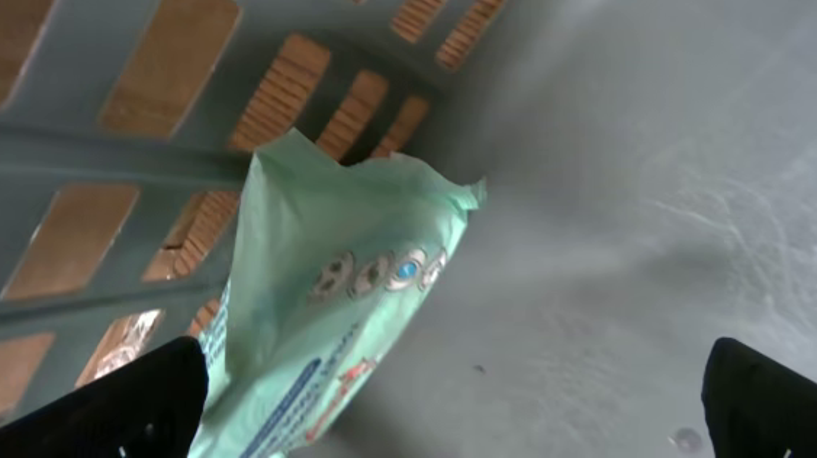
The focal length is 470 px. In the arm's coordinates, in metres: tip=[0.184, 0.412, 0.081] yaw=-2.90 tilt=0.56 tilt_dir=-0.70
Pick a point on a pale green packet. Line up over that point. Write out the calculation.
Pale green packet: at (350, 232)
Going straight down, the gripper lands at: (509, 300)
Gap right in the picture ≈ -0.027 m
Gap up in the picture ≈ 0.025 m
Picture right, in the arm's axes = (cos(yaw), sin(yaw)) = (cos(-2.90), sin(-2.90)) = (-0.971, -0.239)
Picture up, in the arm's axes = (-sin(yaw), cos(yaw)) = (0.239, -0.971)
Move = gap right × picture right + gap up × picture up = -0.027 × (-0.971, -0.239) + 0.025 × (0.239, -0.971) = (0.032, -0.018) m
Target = tip + move = (0.184, 0.412) + (0.032, -0.018) = (0.216, 0.394) m
Length of the move = √(0.032² + (-0.018)²) = 0.037 m
Lined up before moving (within 0.02 m)? 0.037 ≥ 0.02, so no
